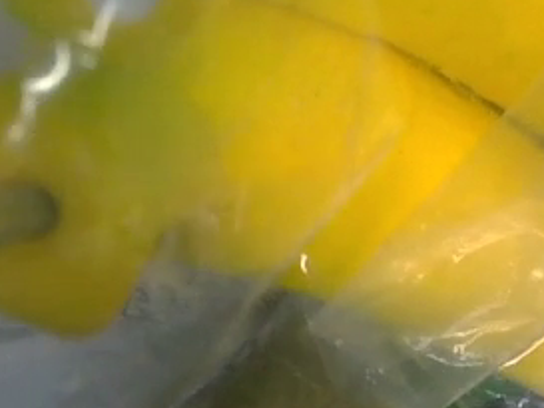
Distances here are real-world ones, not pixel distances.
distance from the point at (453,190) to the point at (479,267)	0.012 m
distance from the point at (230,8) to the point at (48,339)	0.064 m
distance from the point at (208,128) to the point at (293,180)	0.013 m
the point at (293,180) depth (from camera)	0.102 m
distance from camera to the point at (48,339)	0.127 m
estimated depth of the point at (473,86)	0.103 m
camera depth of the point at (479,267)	0.109 m
